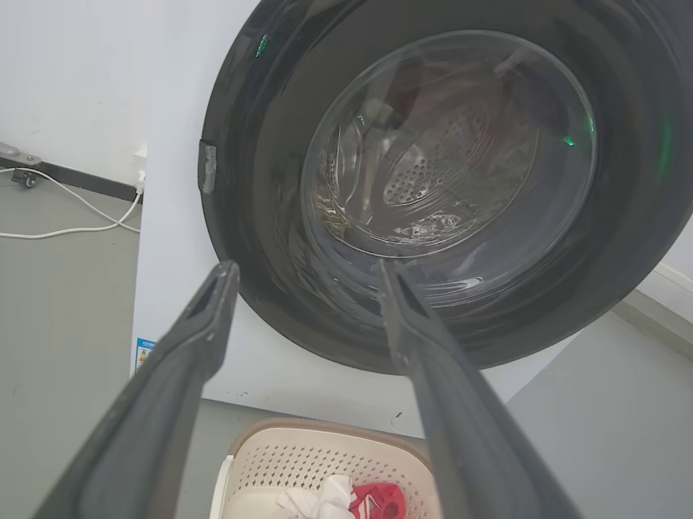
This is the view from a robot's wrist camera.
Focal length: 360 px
* **the surface at <460, 116> depth estimate:** 39.1 centimeters
* **direct distance the surface at <136, 203>–the laundry basket located at <317, 450>:** 88.7 centimeters
* **the laundry basket located at <317, 450> to the surface at <263, 267> depth separation:** 11.2 centimeters
* **the surface at <681, 392> distance to camera:** 121.2 centimeters
* **camera depth of the surface at <489, 220>:** 47.6 centimeters
* **the surface at <136, 203> vs the surface at <400, 427> closest:** the surface at <400, 427>
* **the surface at <263, 267> ↔ the surface at <489, 220> distance:** 29.6 centimeters
